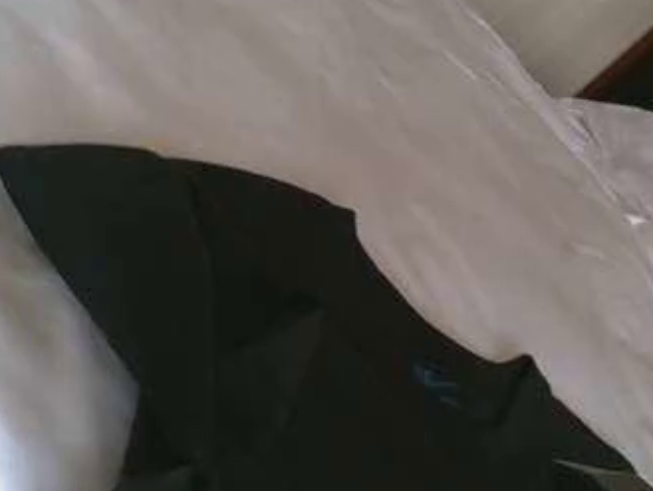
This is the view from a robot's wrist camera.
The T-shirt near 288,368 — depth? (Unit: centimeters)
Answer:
Roughly 33.1 cm.
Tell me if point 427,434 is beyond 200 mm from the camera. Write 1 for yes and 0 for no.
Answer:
1
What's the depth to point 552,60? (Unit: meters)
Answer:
Roughly 3.589 m.
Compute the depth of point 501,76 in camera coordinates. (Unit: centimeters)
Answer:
Somewhere near 119.1 cm.
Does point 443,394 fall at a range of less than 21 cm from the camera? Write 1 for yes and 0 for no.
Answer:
0
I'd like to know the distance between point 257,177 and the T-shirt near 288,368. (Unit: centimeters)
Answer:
Best guess: 11.1 cm.
